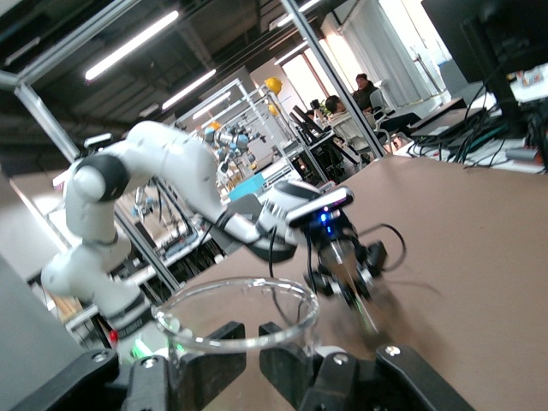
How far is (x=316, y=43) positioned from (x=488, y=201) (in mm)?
1019

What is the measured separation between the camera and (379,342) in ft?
1.65

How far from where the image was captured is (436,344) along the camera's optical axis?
17.33 inches

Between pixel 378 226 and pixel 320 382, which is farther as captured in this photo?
pixel 378 226

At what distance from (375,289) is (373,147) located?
0.99 meters

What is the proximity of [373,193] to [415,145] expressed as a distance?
1.097ft

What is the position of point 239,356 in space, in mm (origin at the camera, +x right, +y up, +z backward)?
(-11, -44, -96)

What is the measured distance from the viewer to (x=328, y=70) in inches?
55.68

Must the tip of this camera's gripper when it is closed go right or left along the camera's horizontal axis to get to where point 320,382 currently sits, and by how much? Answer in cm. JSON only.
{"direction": "right", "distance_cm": 2.5}

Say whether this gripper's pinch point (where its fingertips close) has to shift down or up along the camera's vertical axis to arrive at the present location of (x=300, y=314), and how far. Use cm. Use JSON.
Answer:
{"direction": "up", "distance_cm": 1.8}

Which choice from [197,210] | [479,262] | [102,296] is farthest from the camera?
[102,296]

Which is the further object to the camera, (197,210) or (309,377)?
(197,210)

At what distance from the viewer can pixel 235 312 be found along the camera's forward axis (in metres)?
0.14

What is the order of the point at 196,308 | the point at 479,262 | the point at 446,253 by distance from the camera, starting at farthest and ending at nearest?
the point at 446,253, the point at 479,262, the point at 196,308

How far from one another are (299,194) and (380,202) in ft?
1.73

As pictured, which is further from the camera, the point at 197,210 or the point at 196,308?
the point at 197,210

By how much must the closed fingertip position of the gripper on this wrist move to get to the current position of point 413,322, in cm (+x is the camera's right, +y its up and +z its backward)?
(22.0, -11.6, -33.6)

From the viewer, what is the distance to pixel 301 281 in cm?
84.7

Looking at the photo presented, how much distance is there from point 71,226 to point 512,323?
869 millimetres

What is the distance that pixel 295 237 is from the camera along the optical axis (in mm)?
580

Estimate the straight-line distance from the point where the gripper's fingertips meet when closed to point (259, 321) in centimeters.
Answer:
2.8

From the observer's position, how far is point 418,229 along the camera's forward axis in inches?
28.94

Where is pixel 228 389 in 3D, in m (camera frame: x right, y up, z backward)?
(-0.014, -0.052, -0.095)

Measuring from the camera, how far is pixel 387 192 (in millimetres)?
1066

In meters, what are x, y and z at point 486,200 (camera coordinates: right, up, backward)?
(0.434, 0.012, -0.676)

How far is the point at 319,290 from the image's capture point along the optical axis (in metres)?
0.60

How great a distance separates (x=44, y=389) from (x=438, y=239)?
688 millimetres
